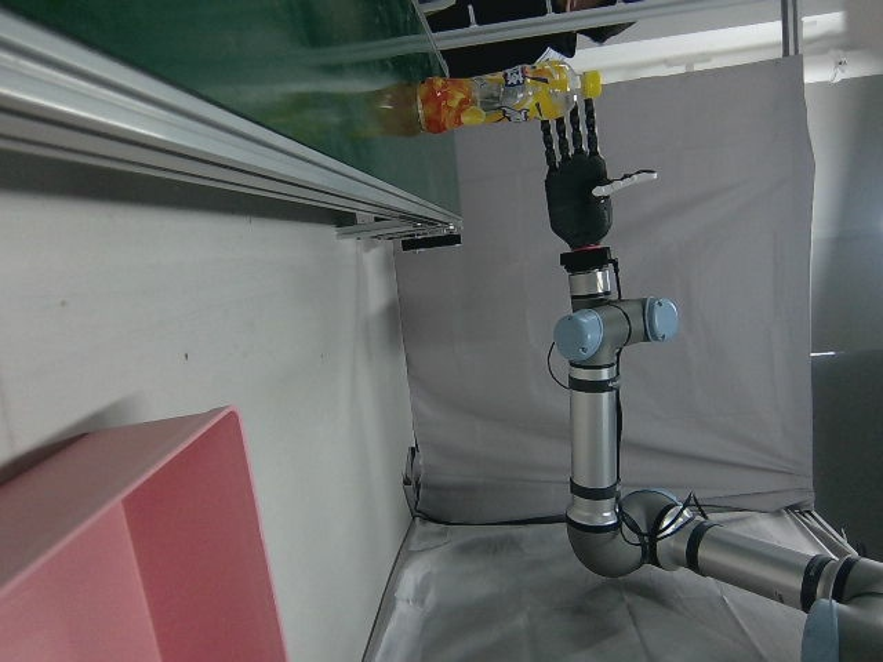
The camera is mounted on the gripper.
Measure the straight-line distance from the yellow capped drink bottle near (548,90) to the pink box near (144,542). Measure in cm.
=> 74.5cm.
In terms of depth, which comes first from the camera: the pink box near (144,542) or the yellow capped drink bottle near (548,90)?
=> The pink box.
